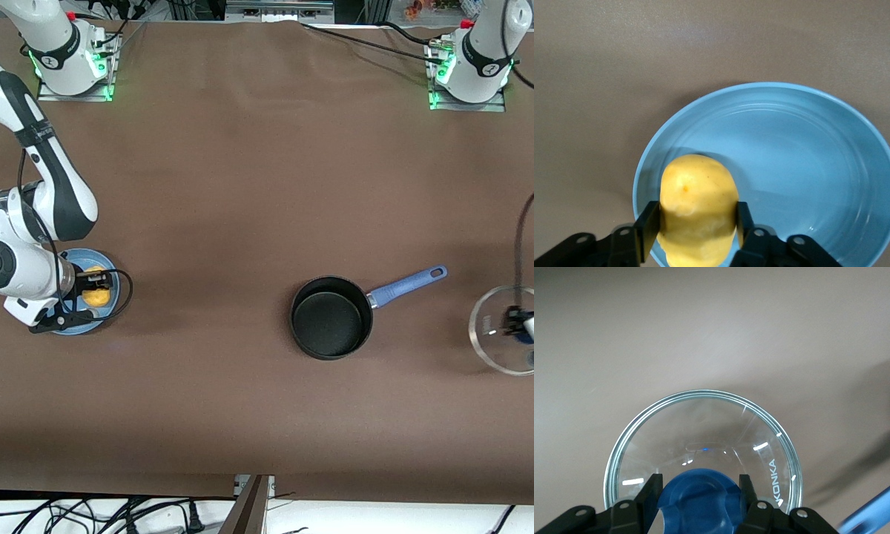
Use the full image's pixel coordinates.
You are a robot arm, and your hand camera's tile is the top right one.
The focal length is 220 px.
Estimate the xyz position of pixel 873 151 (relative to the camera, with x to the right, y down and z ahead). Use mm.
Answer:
(116, 13, 155)

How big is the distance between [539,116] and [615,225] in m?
0.120

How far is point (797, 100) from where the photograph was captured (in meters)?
0.156

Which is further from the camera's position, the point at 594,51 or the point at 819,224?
the point at 819,224

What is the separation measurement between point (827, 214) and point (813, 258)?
107 mm

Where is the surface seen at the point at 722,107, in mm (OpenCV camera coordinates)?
(7, -20, 161)

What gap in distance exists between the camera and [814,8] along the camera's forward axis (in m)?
0.147

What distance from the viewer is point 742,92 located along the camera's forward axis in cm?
15.3

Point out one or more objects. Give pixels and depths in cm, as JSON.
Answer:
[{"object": "potato", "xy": [697, 209], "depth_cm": 14.1}, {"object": "blue plate", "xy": [802, 166], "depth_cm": 17.5}]

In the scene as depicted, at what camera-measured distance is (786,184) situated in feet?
0.591

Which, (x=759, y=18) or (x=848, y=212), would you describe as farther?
(x=848, y=212)

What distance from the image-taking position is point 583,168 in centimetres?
19.4

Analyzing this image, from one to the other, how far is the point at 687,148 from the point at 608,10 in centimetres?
11.8

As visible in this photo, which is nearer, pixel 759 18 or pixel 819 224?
pixel 759 18

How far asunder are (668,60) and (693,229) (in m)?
0.123

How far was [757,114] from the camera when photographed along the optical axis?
6.46 inches

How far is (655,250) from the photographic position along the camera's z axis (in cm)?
17.9

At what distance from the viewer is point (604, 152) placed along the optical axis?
0.188 metres
